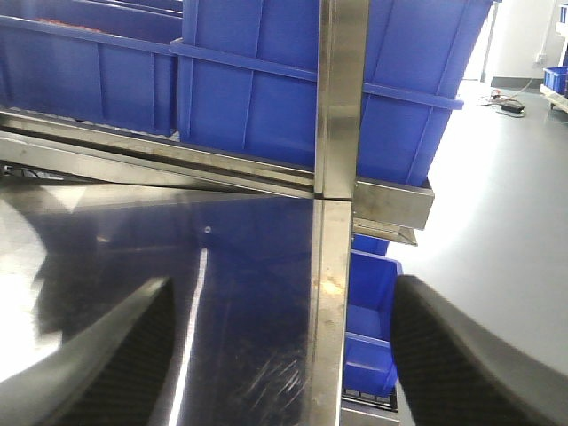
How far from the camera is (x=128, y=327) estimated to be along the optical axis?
8.8 centimetres

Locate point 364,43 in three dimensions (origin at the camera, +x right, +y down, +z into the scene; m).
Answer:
(0.108, -0.208, 0.591)

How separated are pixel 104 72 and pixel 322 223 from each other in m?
0.500

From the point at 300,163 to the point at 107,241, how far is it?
0.355m

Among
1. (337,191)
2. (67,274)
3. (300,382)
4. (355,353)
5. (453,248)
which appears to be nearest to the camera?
(300,382)

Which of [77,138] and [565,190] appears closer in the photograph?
[77,138]

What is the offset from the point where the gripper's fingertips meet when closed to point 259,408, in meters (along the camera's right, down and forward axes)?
(-0.020, 0.140, 0.238)

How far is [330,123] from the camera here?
2.125ft

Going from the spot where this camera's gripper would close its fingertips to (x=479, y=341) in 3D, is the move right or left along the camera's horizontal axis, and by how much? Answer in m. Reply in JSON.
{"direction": "right", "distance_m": 0.038}

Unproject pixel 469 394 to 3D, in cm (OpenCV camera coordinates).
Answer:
(3.2, 3.4, 7.6)

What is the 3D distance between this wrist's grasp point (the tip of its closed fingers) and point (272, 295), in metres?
0.373

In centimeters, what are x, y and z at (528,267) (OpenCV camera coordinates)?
(112.2, 31.5, 203.0)

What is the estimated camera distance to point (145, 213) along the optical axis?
2.134 ft

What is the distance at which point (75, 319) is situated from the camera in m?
0.449

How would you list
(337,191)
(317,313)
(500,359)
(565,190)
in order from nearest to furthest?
(500,359), (317,313), (337,191), (565,190)

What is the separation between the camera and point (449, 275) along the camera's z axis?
1.962 m

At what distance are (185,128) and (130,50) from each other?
0.536 feet

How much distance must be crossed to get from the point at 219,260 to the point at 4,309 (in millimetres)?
230

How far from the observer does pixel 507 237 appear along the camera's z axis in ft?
7.344

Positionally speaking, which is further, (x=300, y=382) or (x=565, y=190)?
(x=565, y=190)

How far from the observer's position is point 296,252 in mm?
562

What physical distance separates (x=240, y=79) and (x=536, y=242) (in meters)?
2.018

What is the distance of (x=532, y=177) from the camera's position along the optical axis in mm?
2817

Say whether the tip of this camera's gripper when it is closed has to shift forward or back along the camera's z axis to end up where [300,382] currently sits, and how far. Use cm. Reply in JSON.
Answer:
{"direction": "forward", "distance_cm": 25.9}

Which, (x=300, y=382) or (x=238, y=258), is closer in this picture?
(x=300, y=382)

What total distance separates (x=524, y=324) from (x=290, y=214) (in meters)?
1.483

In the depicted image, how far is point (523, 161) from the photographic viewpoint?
303.1 cm
